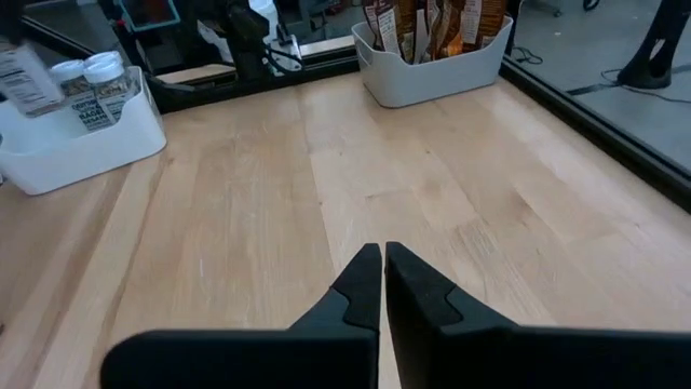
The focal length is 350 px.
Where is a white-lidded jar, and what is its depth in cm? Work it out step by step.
Position in the image: (106, 75)
Endpoints: (96, 96), (128, 79)
Span in the image = sqrt((128 - 96)**2 + (96 - 79)**2) = 36 px
Actual span ~ 4.4 cm
Depth = focal length * actual span / span in the image = 350 * 4.4 / 36 = 42.8 cm
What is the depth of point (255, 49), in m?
0.55
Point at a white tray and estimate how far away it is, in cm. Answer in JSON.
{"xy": [54, 155], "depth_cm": 41.6}
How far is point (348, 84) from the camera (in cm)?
56.1
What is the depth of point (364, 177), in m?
0.38
